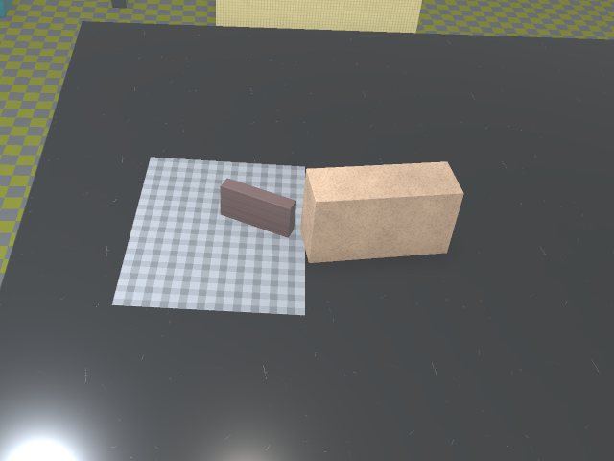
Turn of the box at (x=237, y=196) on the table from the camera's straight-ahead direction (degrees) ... 72
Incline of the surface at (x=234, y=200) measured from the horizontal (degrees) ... 90
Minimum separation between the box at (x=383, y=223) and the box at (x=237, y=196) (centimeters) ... 1.0
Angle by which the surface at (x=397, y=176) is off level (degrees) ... 0
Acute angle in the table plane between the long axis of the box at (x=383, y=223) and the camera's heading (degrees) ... 75
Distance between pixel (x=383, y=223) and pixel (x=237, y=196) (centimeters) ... 23.3
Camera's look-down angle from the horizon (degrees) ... 42
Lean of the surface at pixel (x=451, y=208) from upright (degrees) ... 0
